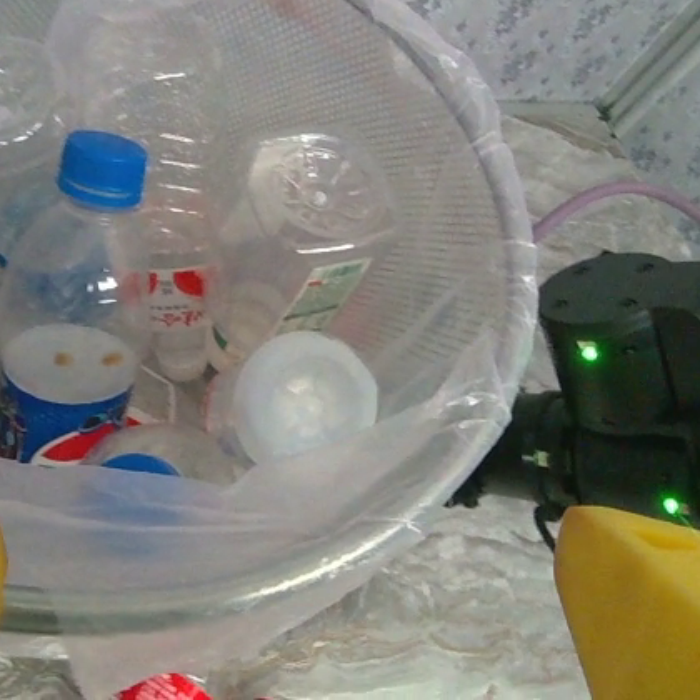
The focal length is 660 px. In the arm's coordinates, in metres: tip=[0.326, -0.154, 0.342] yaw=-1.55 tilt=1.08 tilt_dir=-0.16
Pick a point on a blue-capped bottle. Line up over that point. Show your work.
Blue-capped bottle: pixel (72, 307)
Where the gripper would land: (201, 605)
Offset right in the picture ≈ -0.040 m
Offset up in the picture ≈ 0.113 m
Picture right, in the arm's axes = (cos(yaw), sin(yaw)) = (cos(-1.55), sin(-1.55)) = (0.021, -1.000)
Picture up, in the arm's axes = (-sin(yaw), cos(yaw)) = (1.000, 0.021)
Move = offset right × picture right + offset up × picture up = -0.040 × (0.021, -1.000) + 0.113 × (1.000, 0.021) = (0.112, 0.042) m
Target = tip + move = (0.326, -0.154) + (0.112, 0.042) = (0.438, -0.112) m
Distance to move = √(0.112² + 0.042²) = 0.120 m
Already lined up (within 0.02 m)? 0.120 ≥ 0.02, so no
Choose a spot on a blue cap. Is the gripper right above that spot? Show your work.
Blue cap: pixel (102, 165)
Where the gripper would land: (201, 605)
Offset right in the picture ≈ -0.037 m
Offset up in the picture ≈ 0.141 m
Picture right, in the arm's axes = (cos(yaw), sin(yaw)) = (cos(-1.55), sin(-1.55)) = (0.021, -1.000)
Picture up, in the arm's axes = (-sin(yaw), cos(yaw)) = (1.000, 0.021)
Move = offset right × picture right + offset up × picture up = -0.037 × (0.021, -1.000) + 0.141 × (1.000, 0.021) = (0.140, 0.040) m
Target = tip + move = (0.326, -0.154) + (0.140, 0.040) = (0.466, -0.114) m
Distance to move = √(0.140² + 0.040²) = 0.146 m
Lined up (within 0.02 m)? 0.146 ≥ 0.02, so no
